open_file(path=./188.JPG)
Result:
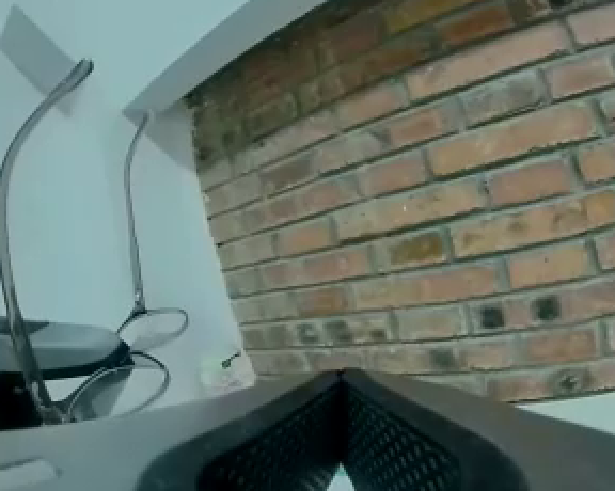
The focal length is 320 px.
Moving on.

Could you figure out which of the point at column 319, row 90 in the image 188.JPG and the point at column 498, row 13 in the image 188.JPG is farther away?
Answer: The point at column 319, row 90 in the image 188.JPG.
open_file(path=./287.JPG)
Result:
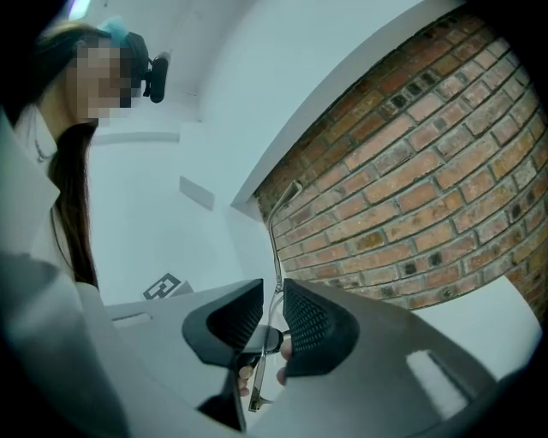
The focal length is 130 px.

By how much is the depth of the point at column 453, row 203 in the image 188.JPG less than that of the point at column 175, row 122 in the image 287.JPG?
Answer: 326 millimetres.
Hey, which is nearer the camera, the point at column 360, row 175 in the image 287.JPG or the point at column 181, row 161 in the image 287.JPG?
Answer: The point at column 360, row 175 in the image 287.JPG.
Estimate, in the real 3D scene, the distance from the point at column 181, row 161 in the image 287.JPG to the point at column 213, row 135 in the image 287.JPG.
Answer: About 258 millimetres.
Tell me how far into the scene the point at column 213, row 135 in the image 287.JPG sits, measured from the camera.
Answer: About 670 millimetres.
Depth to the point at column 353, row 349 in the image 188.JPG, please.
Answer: About 542 millimetres.
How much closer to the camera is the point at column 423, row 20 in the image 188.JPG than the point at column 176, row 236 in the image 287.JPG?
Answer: 140 millimetres.
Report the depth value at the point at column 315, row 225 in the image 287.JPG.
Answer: About 466 millimetres.
